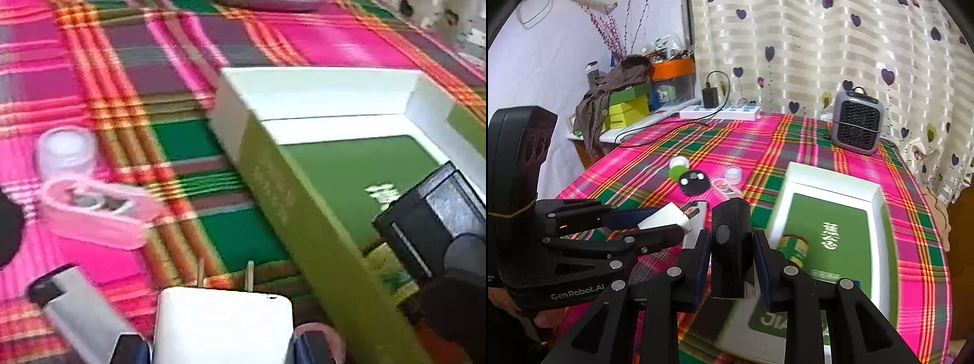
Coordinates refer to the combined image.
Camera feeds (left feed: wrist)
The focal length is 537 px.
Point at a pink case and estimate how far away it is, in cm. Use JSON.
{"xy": [93, 216], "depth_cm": 21.0}
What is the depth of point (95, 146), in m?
0.246
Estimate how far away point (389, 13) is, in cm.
52.9
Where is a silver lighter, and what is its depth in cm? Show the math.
Location: (79, 314)
Endpoints: (60, 337), (104, 295)
Size in the image = √((104 − 60)² + (337 − 295)²) = 61 px
True size ≈ 2.2 cm
Distance = focal length × true size ÷ size in the image = 537 × 2.2 ÷ 61 = 19.4 cm
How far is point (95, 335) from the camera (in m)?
0.179
